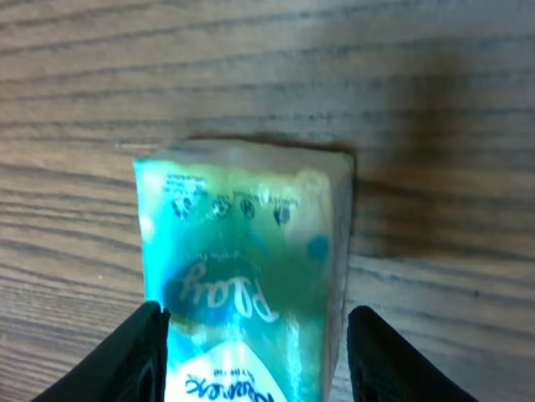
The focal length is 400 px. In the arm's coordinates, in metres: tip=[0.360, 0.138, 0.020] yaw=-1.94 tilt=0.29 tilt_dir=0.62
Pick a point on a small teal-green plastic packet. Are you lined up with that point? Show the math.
Small teal-green plastic packet: pixel (245, 281)
Spot straight below the gripper: (267, 324)
Gap right in the image ≈ -0.004 m
Gap up in the image ≈ 0.015 m
Image right, in the arm's axes = (cos(yaw), sin(yaw)) = (cos(-1.94), sin(-1.94)) = (-0.361, -0.933)
Image up, in the arm's axes = (-sin(yaw), cos(yaw)) = (0.933, -0.361)
Move = gap right · image right + gap up · image up = -0.004 · (-0.361, -0.933) + 0.015 · (0.933, -0.361) = (0.015, -0.002) m
New position = tip + move = (0.360, 0.138) + (0.015, -0.002) = (0.375, 0.136) m
Distance to move = √(0.015² + (-0.002)²) = 0.015 m
Lined up (within 0.02 m)? 0.015 < 0.02, so yes
